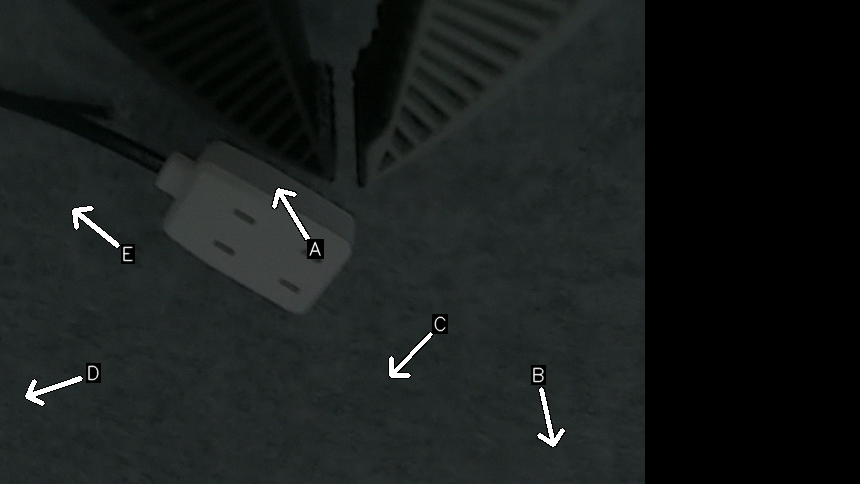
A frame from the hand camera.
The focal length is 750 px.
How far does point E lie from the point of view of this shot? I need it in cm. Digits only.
24.3
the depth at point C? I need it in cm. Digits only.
25.4
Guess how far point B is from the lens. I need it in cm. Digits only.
25.7
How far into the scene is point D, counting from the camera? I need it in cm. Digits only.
29.6
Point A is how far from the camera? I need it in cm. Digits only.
21.1
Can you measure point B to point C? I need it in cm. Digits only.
5.9
